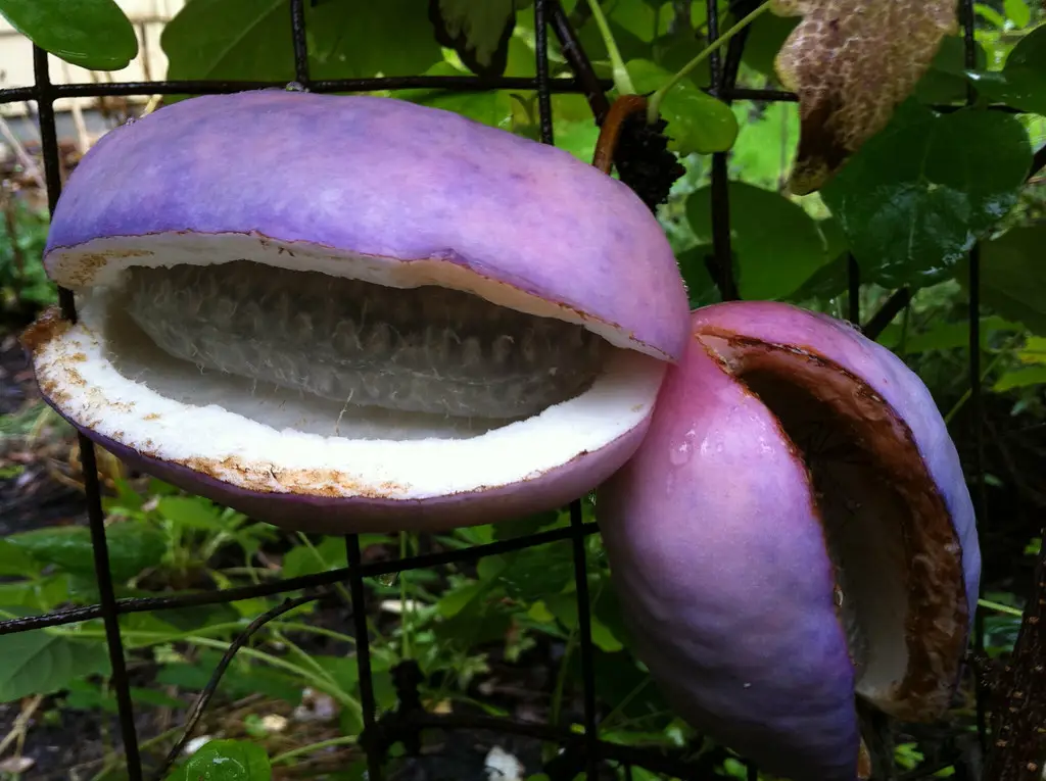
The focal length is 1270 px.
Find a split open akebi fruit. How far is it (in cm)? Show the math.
Position in the image: (358, 309)
Edge pixels: (49, 273), (682, 346)
Apparent span = √((682 − 49)² + (346 − 273)²) = 637 px
Physical span ≈ 9.6 cm
Depth = focal length × physical span ÷ apparent span = 1270 × 9.6 ÷ 637 = 19.1 cm
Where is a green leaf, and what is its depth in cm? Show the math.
Position in the image: (928, 190)
Edge pixels: (851, 249), (1017, 121)
Apparent span = √((1017 − 851)² + (249 − 121)²) = 210 px
Physical span ≈ 4.1 cm
Depth = focal length × physical span ÷ apparent span = 1270 × 4.1 ÷ 210 = 24.8 cm
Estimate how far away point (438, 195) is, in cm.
17.8
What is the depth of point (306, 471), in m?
0.189
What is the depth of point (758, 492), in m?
0.200
